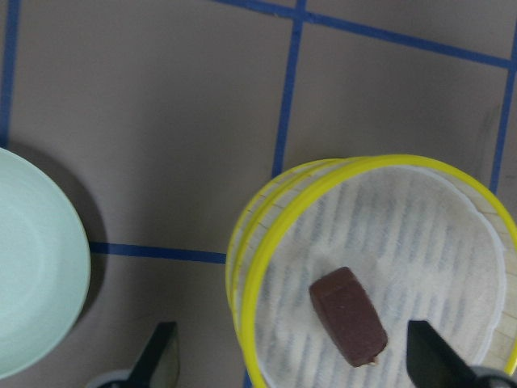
Prompt: Tell the distance of the fingers tips to the green plate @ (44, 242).
Response: 10.4 inches

